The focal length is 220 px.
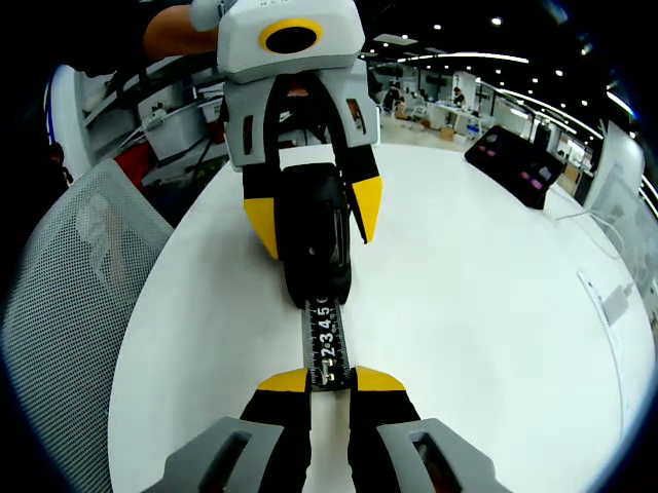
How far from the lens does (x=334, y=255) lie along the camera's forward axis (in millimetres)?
135

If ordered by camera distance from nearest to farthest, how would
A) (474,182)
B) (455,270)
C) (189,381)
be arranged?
(189,381)
(455,270)
(474,182)

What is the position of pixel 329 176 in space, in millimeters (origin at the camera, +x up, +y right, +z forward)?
(54, -1, 128)

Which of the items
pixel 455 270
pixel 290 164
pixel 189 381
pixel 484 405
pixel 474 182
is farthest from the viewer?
pixel 290 164

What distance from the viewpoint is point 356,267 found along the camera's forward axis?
18.3cm

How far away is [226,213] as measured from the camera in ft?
0.870

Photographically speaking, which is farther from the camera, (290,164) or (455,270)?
(290,164)

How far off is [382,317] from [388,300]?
0.052ft

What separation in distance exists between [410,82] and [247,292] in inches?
220.91

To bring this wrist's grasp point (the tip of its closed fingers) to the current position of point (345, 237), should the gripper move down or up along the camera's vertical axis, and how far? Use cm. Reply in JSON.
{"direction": "up", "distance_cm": 7.7}

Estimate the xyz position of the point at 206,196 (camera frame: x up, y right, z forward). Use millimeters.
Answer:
(110, -210, 311)

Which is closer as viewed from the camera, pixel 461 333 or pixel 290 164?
pixel 461 333

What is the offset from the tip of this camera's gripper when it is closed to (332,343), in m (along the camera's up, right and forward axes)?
(0.011, -0.003, 0.004)

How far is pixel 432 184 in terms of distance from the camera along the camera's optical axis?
11.28 inches

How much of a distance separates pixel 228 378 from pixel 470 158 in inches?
22.24

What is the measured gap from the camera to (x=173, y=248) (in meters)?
0.222

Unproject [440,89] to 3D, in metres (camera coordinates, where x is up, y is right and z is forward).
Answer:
(3.985, 2.525, 3.355)

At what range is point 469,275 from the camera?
17.0 centimetres

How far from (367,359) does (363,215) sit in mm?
97

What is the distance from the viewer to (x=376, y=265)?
184 millimetres

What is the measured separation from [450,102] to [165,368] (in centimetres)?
540.5

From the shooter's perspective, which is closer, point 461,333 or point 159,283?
point 461,333

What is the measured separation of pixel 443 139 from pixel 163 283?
415.1cm

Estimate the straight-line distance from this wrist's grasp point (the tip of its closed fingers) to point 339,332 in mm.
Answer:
19

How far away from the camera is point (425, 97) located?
131.23 inches

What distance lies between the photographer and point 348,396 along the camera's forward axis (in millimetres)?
114

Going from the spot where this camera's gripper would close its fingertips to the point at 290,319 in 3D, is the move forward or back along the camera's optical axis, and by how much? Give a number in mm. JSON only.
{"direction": "forward", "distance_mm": 30}
